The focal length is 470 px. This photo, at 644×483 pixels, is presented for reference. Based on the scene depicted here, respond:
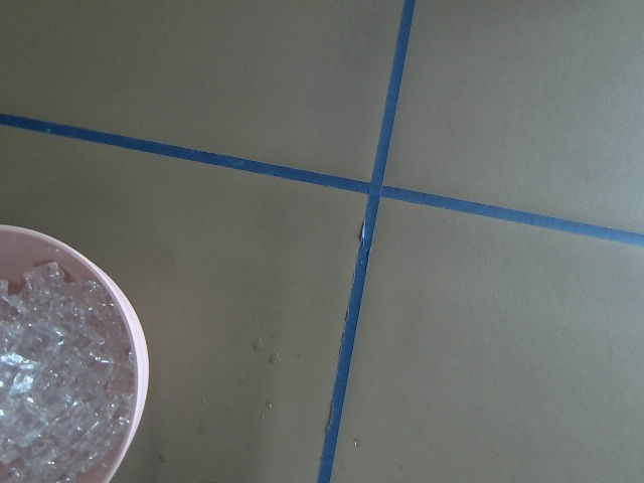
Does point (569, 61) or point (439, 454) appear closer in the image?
point (439, 454)

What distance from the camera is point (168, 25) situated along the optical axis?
419 mm

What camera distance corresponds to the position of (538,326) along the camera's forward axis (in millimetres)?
392

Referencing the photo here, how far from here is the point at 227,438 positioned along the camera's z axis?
1.232 ft

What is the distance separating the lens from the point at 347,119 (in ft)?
1.35

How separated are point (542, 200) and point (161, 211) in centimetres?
33.0

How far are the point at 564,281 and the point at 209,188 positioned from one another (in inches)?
12.36

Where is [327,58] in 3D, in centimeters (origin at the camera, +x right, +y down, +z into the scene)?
(0.4, -16.3, 41.8)

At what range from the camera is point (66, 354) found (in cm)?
33.9

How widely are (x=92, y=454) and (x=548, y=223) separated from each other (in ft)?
1.32

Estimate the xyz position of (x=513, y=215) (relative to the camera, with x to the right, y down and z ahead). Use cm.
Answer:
(16.5, -2.1, 40.4)

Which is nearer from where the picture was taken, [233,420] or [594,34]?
[233,420]

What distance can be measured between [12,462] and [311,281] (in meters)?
0.25

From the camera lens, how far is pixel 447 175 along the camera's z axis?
0.41 m

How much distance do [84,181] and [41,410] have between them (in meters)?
0.18

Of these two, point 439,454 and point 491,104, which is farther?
point 491,104

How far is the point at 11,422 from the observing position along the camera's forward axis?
0.33 meters

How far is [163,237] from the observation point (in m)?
0.40

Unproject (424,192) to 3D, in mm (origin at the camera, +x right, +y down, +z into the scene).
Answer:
(88, -41, 405)

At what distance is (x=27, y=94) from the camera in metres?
0.41
